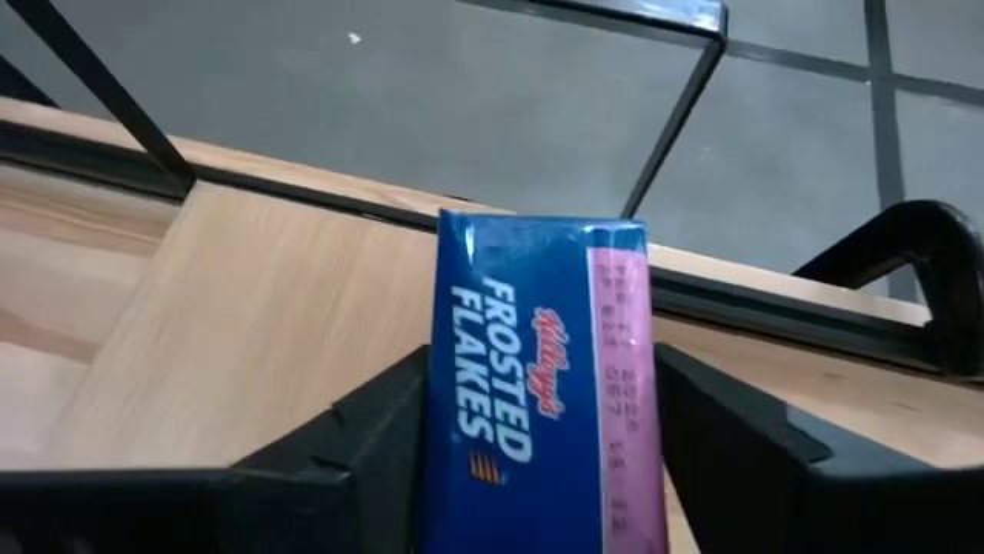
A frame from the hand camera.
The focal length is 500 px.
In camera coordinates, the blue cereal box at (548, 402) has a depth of 8.3 cm.
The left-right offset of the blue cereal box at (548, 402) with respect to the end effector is 0.3 cm left.
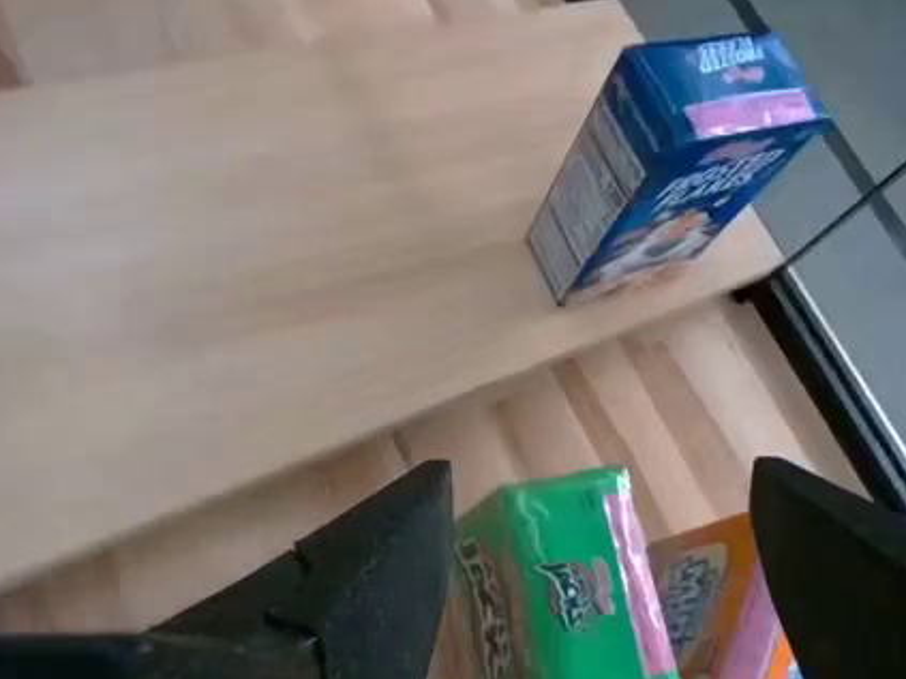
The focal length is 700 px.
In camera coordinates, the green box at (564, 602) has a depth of 20.0 cm.
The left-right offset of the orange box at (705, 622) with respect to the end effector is 4.3 cm right.
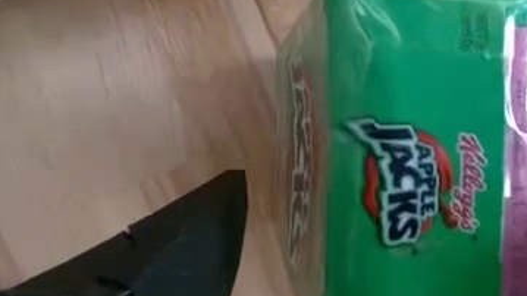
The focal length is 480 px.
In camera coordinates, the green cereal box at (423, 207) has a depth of 7.8 cm.
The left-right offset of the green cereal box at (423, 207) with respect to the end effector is 0.4 cm right.
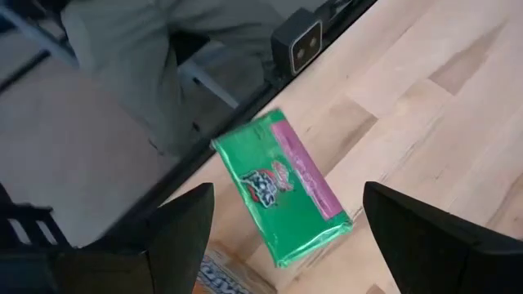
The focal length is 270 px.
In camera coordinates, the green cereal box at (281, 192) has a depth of 13.5 cm.
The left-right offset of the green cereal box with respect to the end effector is 0.3 cm left.
